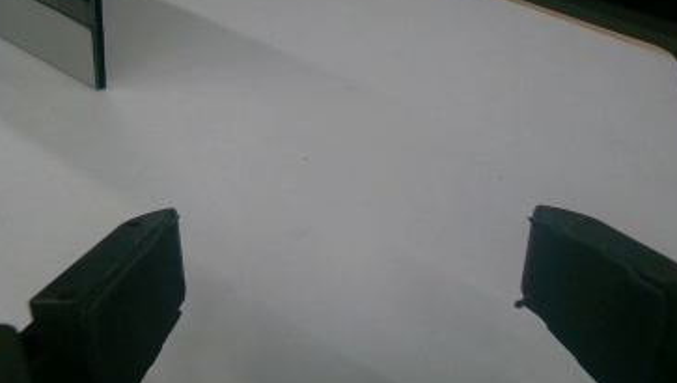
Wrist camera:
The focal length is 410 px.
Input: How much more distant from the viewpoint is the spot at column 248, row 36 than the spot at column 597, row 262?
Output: 18.1 cm
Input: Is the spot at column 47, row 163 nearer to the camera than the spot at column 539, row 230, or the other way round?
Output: the spot at column 539, row 230
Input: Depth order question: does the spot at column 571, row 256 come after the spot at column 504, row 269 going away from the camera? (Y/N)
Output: N
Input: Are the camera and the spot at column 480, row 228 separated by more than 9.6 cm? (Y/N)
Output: Y
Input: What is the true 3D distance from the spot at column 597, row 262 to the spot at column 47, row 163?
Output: 18.1 cm
